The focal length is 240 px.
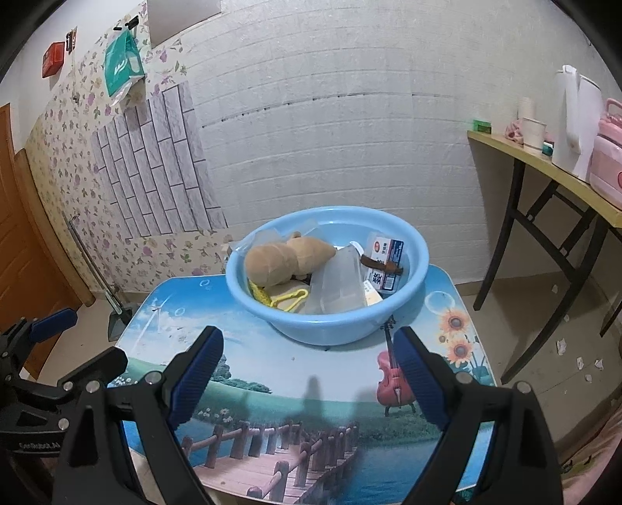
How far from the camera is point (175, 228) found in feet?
3.032

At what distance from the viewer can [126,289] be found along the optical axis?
1.263m

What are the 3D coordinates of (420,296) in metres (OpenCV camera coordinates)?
(0.167, 0.052, 0.327)

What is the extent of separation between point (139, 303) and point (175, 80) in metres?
1.311

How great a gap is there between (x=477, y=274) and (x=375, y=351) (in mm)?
937

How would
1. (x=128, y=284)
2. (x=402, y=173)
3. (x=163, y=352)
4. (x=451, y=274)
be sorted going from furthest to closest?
(x=128, y=284)
(x=451, y=274)
(x=402, y=173)
(x=163, y=352)

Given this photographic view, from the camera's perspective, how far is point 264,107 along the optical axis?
24.25 inches

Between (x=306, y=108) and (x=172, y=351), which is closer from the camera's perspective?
(x=172, y=351)

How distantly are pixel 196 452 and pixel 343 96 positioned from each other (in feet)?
2.726

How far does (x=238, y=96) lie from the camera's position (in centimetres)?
59.4

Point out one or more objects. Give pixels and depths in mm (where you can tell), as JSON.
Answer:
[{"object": "light blue basin", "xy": [412, 237], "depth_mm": 286}, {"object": "clear plastic box", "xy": [338, 284]}, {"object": "white kettle", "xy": [575, 117]}, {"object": "wooden side table", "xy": [552, 179]}, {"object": "tan plush toy", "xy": [288, 255], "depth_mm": 259}, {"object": "small carton", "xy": [389, 255], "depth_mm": 290}]

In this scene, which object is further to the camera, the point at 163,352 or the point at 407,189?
the point at 407,189

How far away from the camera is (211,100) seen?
602 millimetres

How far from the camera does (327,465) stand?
0.535 ft

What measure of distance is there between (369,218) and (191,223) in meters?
0.800

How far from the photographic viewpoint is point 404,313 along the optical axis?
12.13 inches

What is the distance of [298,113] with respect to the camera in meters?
0.621

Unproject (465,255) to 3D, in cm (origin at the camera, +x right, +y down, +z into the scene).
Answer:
(66.2, -2.7, 84.4)
